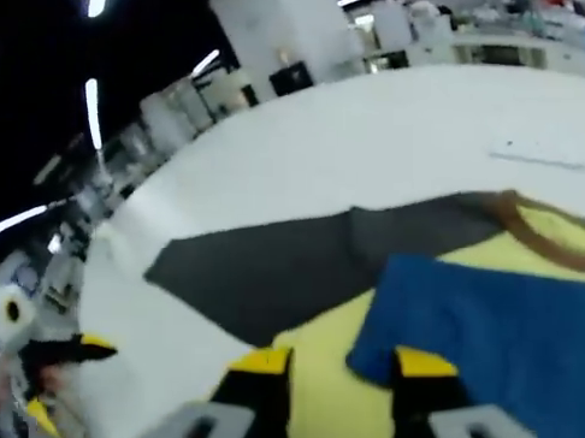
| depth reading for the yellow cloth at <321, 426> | 10.3cm. |
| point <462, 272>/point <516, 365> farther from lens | Point <462, 272>. |
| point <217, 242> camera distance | 31.8cm. |
